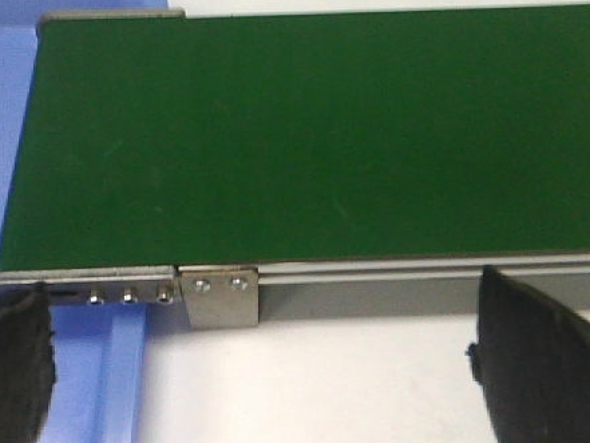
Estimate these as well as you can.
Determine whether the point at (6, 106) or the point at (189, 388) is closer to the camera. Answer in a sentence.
The point at (189, 388) is the nearer one.
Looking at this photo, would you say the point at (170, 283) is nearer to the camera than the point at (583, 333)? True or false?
False.
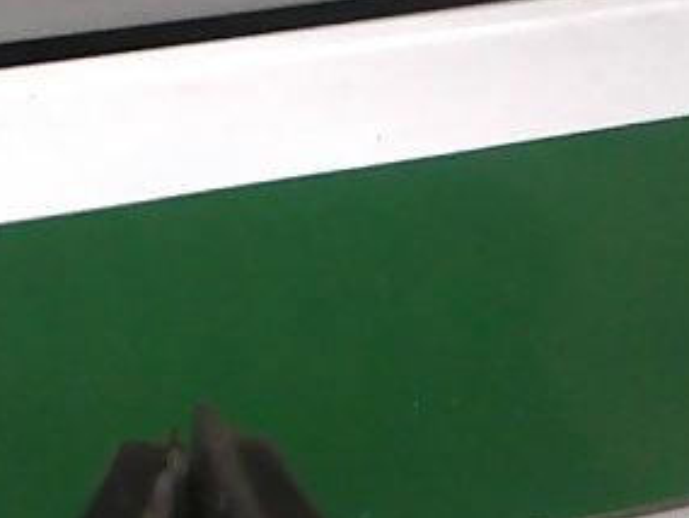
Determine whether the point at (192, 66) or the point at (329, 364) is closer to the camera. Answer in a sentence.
The point at (329, 364) is the nearer one.
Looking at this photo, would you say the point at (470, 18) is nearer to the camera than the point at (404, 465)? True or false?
False.
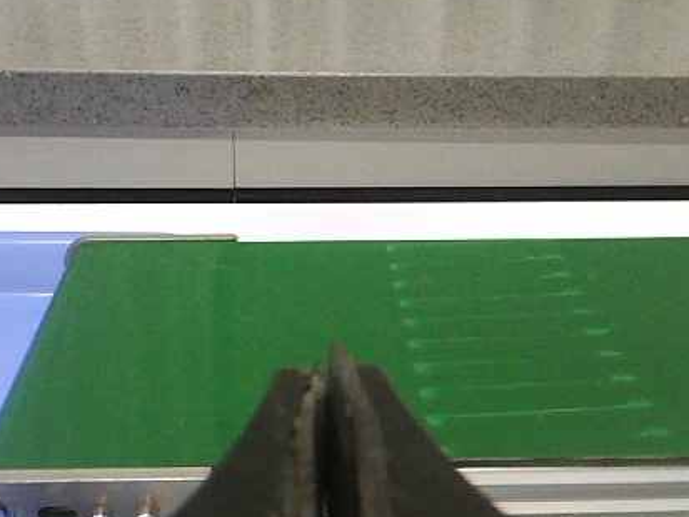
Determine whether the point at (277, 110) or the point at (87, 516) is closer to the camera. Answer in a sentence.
The point at (87, 516) is the nearer one.
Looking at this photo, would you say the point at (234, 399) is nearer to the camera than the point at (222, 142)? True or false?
True.
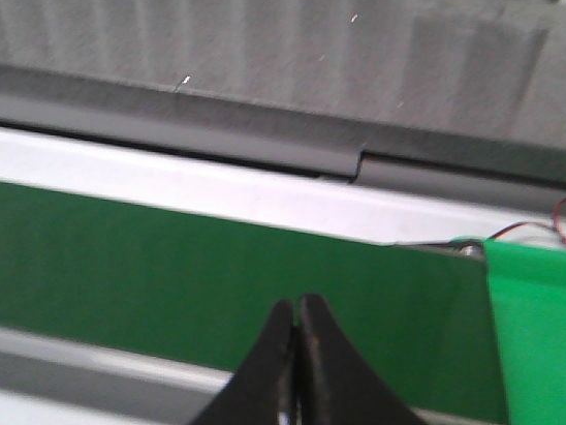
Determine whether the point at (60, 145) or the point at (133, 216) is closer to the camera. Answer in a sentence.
The point at (133, 216) is the nearer one.
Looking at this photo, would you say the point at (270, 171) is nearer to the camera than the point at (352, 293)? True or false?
False.
